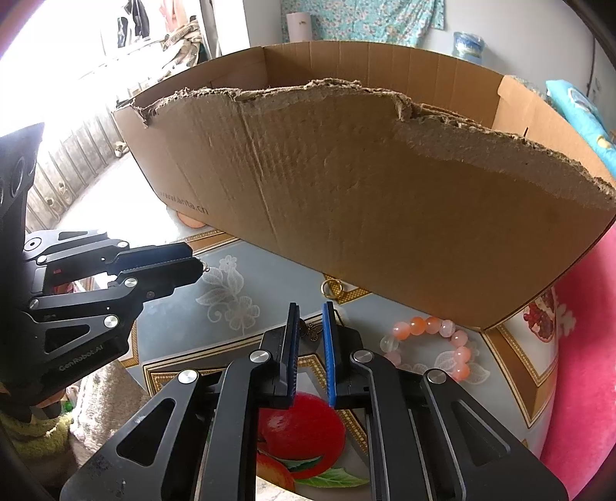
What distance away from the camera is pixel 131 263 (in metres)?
0.11

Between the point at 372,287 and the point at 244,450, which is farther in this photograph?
the point at 372,287

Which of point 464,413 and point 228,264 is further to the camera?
point 228,264

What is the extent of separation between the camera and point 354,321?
13.2 cm

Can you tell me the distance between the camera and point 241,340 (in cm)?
13.1

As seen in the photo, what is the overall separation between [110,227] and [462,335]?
0.34 metres

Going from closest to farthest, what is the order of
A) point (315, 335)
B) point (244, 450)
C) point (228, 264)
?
point (244, 450), point (315, 335), point (228, 264)

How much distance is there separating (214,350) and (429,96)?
0.962ft

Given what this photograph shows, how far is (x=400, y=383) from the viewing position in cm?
6.4

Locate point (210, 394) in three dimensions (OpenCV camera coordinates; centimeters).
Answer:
(-3.4, 4.7, 6.4)

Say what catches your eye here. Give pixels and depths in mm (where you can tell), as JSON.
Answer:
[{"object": "pink bedspread", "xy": [585, 366]}, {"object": "dark butterfly charm", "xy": [313, 330], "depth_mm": 129}, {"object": "gold ring", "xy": [331, 289]}]

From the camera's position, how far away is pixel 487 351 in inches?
4.18

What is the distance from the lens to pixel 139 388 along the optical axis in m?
0.11

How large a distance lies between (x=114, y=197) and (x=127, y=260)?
0.758 feet

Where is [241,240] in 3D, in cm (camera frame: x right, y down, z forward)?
(-5.3, -1.0, 17.2)

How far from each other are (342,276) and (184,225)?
0.14 meters

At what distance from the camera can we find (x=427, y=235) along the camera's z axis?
7.8 centimetres

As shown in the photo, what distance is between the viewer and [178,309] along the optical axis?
144 mm
